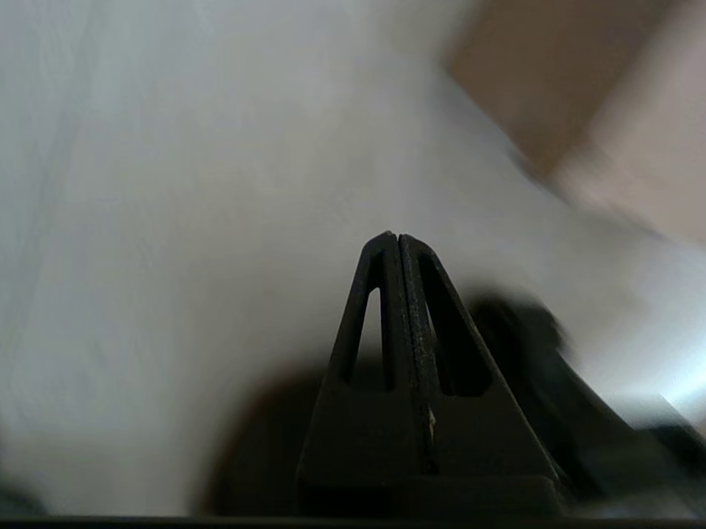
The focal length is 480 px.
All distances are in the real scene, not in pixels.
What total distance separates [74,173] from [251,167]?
0.127 m

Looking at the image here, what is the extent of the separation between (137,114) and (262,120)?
86 millimetres

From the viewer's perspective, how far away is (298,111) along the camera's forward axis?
0.357 metres

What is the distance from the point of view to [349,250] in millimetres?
456

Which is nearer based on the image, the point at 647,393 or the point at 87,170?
the point at 87,170

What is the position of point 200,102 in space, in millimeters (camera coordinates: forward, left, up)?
(336, 107, 114)

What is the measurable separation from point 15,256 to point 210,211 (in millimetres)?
156

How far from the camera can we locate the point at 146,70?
0.315 m

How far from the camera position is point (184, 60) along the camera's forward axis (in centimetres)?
31.6

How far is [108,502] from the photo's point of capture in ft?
2.086

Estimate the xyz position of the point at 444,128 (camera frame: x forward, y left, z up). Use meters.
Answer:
(0.395, -0.076, 0.113)

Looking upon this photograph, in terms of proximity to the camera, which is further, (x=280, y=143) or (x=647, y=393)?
(x=647, y=393)

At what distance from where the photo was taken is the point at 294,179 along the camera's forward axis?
394 millimetres

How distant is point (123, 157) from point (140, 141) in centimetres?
1.9

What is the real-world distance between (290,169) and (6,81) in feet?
0.633

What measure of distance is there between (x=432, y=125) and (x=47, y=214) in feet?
1.011

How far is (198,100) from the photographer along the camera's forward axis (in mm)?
335

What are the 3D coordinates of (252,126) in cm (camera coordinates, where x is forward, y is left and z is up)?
(35.6, 7.5, 10.2)

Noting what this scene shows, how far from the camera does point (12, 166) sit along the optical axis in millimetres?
333

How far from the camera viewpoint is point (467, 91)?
0.352 m
